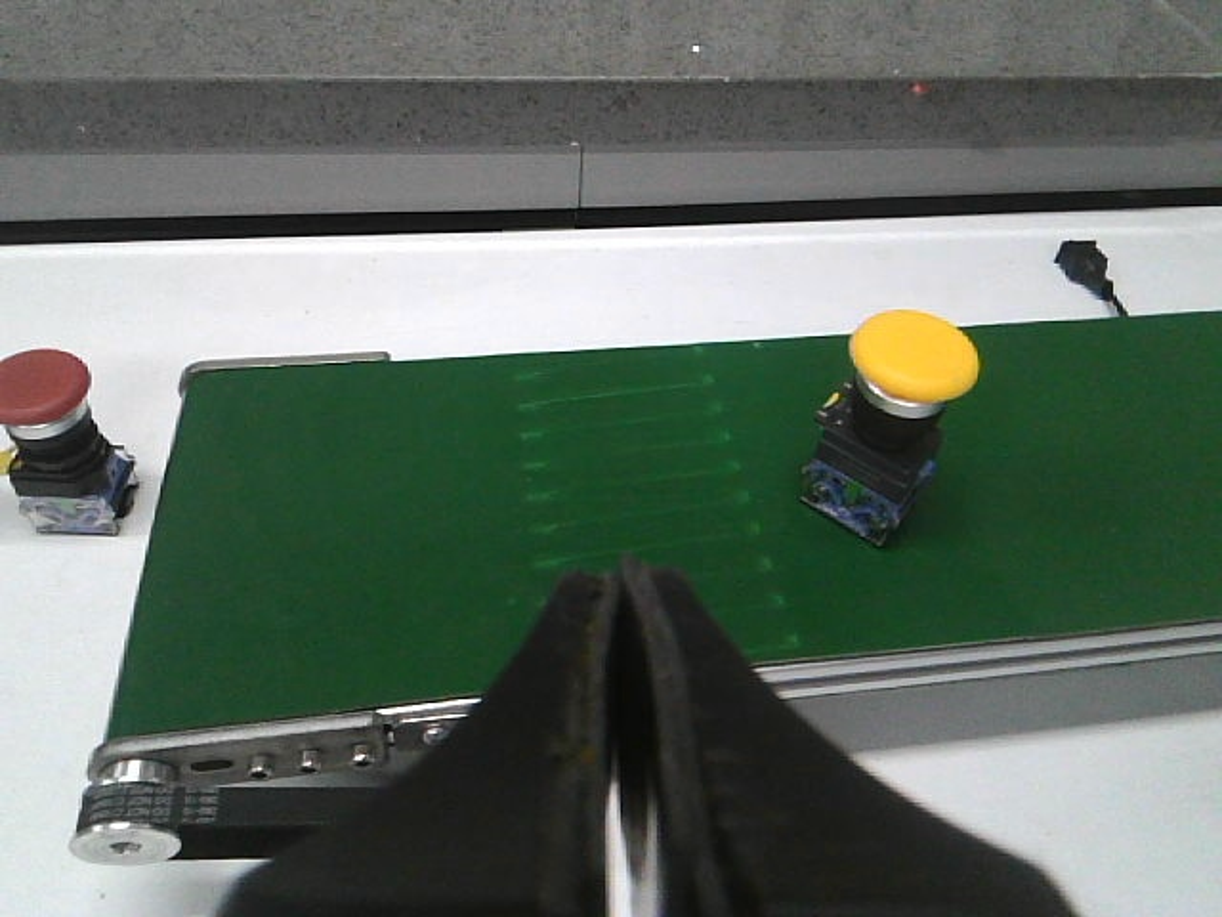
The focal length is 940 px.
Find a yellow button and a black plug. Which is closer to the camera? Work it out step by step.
Yellow button: at (913, 354), depth ≈ 29.4 cm
Black plug: at (1079, 258), depth ≈ 55.9 cm
Comparison: 29.4 < 55.9
Answer: yellow button
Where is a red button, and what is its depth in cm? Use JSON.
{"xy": [44, 383], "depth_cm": 35.2}
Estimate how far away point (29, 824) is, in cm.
31.5
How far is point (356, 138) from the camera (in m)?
0.50
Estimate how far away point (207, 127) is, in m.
0.48
